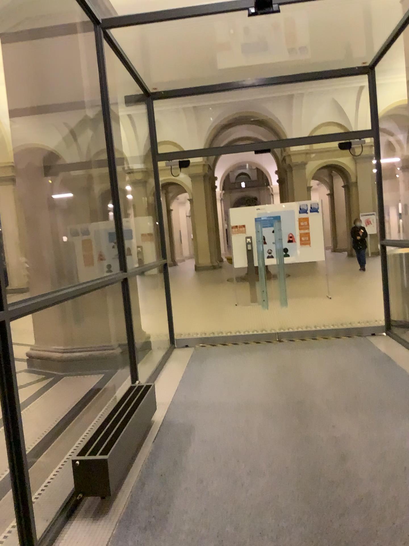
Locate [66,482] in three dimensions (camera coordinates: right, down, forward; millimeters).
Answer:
(-789, 1231, 2605)

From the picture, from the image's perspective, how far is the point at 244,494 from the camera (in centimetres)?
240

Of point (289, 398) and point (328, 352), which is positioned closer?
point (289, 398)

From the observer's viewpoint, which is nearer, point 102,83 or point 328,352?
point 102,83

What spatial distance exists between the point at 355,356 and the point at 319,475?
2.31 m

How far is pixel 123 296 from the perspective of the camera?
3.75 m

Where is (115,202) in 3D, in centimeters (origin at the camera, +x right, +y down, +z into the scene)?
(-75, -55, 386)

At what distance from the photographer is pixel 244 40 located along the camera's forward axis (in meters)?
4.33

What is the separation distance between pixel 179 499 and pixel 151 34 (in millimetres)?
3689

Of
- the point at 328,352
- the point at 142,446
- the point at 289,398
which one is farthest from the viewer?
the point at 328,352

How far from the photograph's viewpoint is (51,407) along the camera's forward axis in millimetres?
4047

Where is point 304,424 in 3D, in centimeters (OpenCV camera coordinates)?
(71, 111, 320)

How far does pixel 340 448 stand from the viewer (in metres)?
2.82

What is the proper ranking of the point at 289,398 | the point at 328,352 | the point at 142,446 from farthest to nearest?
1. the point at 328,352
2. the point at 289,398
3. the point at 142,446

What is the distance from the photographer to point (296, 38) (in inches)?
171

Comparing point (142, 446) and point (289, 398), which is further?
point (289, 398)

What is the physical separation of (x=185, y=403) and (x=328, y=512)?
5.78ft

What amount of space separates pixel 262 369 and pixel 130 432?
1.87 metres

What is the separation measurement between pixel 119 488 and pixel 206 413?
1094 mm

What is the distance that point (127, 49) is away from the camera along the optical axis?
4215mm

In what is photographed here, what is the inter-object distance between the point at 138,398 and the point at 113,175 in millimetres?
1856

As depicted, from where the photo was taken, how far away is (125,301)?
3.79 metres

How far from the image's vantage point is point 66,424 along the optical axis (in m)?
2.94
